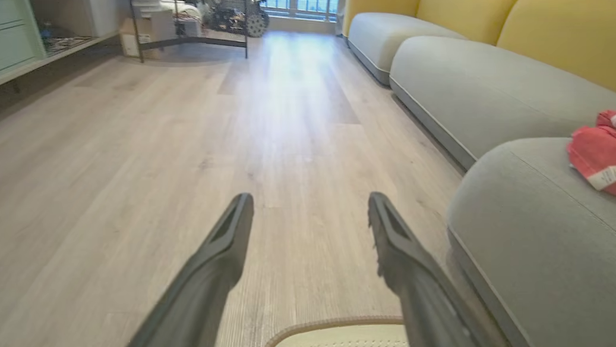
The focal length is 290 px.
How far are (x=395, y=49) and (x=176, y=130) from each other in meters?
1.339

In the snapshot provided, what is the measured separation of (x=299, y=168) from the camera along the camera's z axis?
1038mm

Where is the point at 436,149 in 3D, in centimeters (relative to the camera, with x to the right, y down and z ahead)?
(54.9, -10.4, 122.5)

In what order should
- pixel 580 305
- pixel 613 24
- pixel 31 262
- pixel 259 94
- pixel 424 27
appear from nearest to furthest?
1. pixel 580 305
2. pixel 31 262
3. pixel 613 24
4. pixel 259 94
5. pixel 424 27

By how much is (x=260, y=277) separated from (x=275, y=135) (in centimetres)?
69.3

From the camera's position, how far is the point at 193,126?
4.078 feet

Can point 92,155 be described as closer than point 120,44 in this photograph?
Yes

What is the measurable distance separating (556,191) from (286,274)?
542 millimetres

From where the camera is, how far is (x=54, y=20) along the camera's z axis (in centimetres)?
158.7

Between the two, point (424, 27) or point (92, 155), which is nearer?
point (92, 155)

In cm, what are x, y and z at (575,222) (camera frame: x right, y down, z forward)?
(38.8, 7.2, 39.8)

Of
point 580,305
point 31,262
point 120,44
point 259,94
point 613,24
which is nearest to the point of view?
point 580,305

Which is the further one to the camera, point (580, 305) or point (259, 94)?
point (259, 94)

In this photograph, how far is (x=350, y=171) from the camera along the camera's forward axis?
1040 mm

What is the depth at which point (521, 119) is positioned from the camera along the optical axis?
781 mm

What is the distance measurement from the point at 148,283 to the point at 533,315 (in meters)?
0.730

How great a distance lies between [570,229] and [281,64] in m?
2.038

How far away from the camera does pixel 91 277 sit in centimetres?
64.0

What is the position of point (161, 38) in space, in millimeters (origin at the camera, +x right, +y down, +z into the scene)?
(-1002, -919, 1968)

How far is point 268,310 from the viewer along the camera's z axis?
60.3 centimetres

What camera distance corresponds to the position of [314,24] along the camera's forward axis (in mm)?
3342

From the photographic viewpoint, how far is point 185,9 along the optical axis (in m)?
2.557

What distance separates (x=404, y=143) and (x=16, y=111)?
1.702 meters
